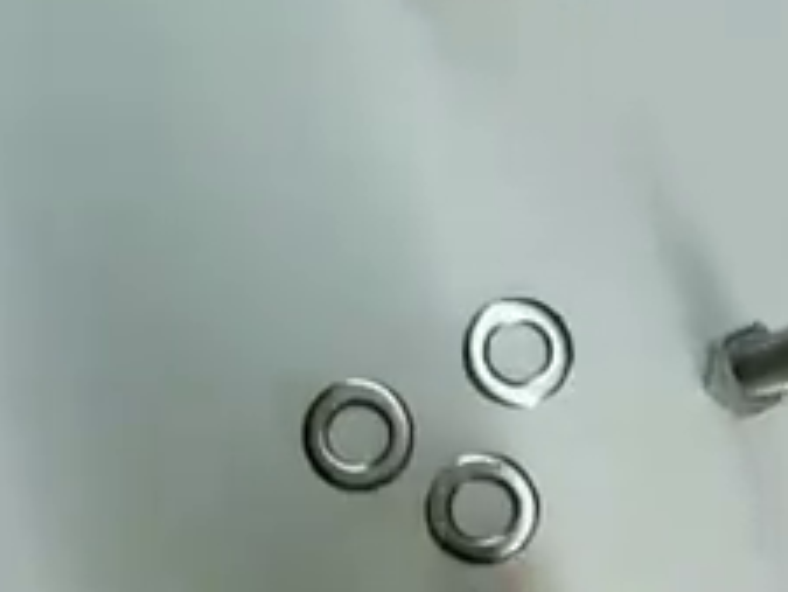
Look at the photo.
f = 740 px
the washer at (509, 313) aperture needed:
0.7 in
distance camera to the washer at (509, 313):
5.2 in
